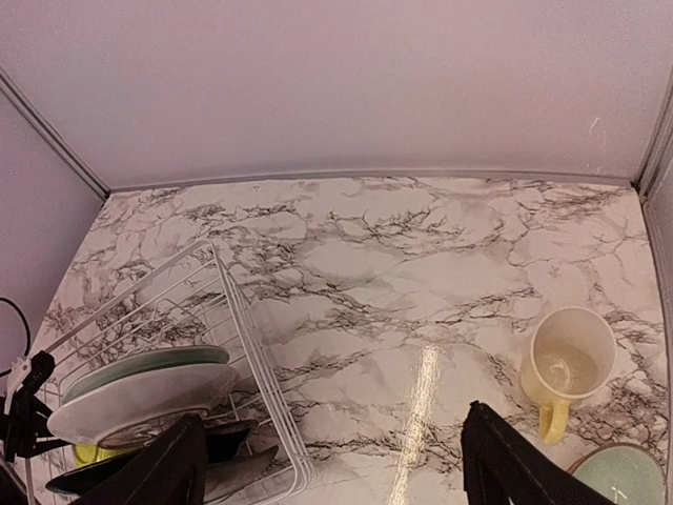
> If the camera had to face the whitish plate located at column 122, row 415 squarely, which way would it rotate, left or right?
Left
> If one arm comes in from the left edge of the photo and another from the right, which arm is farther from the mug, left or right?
Left
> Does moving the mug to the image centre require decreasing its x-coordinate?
Yes
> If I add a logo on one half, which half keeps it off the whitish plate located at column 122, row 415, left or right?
Right
